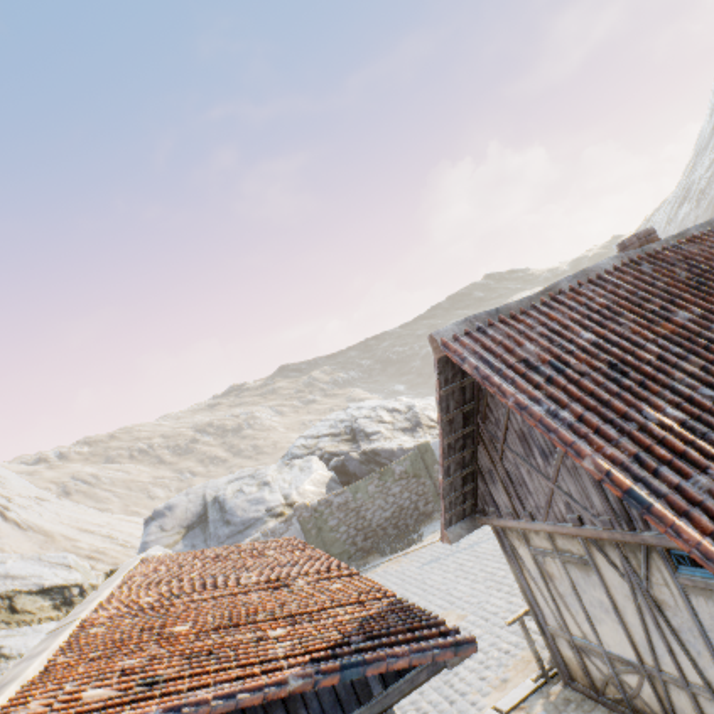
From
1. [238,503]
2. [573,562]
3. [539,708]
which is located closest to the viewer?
[573,562]

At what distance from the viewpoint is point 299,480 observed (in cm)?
2761

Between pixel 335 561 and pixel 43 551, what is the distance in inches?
1536

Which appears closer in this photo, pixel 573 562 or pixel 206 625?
pixel 206 625

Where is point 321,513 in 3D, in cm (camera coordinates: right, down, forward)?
(-142, 680, 2446)

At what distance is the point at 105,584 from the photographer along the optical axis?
11.8 metres

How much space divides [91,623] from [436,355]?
6083 millimetres

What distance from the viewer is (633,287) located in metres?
7.39

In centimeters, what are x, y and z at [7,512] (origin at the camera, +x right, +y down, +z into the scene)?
(-2671, 1179, 4488)

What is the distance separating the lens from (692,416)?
534 cm

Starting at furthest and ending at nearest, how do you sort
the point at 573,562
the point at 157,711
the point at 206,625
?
1. the point at 573,562
2. the point at 206,625
3. the point at 157,711

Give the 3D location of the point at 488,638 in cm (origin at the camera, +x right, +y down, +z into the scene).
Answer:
(293, 611, 1208)

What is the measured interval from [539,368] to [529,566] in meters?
4.36

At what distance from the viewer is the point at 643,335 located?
6.44m

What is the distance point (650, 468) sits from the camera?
4.89 metres

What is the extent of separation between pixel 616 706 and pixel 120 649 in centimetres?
686

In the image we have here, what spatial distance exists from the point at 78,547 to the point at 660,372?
46.3 m

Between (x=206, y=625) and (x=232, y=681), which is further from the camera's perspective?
(x=206, y=625)

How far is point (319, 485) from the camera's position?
2775cm

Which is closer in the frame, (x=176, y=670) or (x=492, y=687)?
(x=176, y=670)

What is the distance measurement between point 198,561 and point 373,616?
8150 mm

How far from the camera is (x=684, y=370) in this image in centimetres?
587

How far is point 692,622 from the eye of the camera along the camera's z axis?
5.92 metres
